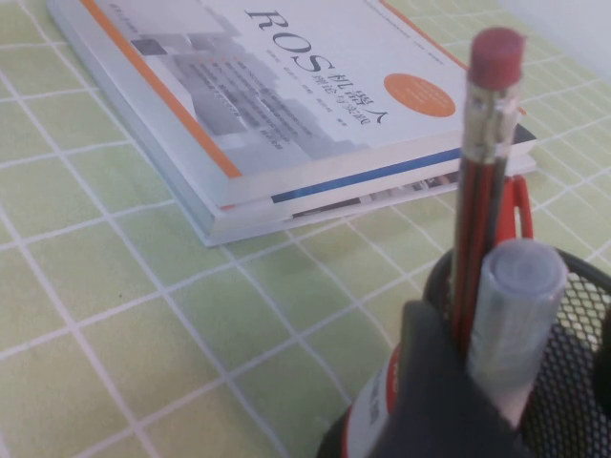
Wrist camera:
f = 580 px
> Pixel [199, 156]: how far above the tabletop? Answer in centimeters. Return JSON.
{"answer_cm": 3.0}
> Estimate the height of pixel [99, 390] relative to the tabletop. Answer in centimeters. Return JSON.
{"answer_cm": 0.0}
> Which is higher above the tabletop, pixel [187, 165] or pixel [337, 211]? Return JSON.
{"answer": "pixel [187, 165]"}
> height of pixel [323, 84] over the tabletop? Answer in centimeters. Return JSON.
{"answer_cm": 3.6}
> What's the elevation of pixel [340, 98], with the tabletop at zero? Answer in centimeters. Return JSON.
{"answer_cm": 3.6}
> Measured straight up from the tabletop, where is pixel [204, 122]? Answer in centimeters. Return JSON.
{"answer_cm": 3.6}
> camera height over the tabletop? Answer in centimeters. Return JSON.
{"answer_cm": 19.9}
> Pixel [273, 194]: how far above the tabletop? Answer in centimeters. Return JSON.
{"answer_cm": 2.1}
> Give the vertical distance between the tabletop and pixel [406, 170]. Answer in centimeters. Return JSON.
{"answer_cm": 1.5}
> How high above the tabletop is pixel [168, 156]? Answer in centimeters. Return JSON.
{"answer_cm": 1.7}
